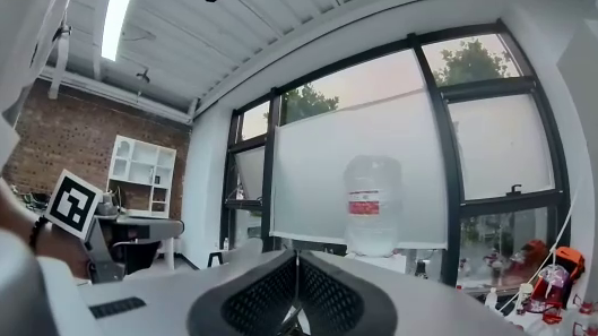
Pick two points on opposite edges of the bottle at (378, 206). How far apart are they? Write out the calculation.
Actual size ≈ 23.6 cm
Edge pixels: (347, 206), (401, 206)
Apparent size = 401 - 347 = 54 px
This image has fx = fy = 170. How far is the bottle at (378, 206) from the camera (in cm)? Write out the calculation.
Depth = focal length * actual size / apparent size = 170 * 23.6 / 54 = 74.3 cm
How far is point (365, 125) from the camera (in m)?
1.395
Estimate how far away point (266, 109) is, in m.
2.312
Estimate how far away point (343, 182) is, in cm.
143.9
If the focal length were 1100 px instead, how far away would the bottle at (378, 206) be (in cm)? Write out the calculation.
Depth = focal length * actual size / apparent size = 1100 * 23.6 / 54 = 480.7 cm
